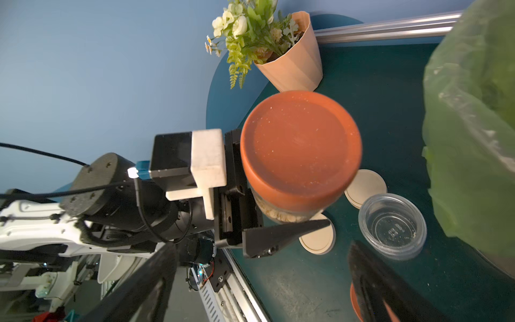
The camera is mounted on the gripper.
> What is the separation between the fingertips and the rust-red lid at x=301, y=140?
Approximately 6 centimetres.
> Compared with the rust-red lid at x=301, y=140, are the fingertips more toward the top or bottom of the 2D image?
Bottom.
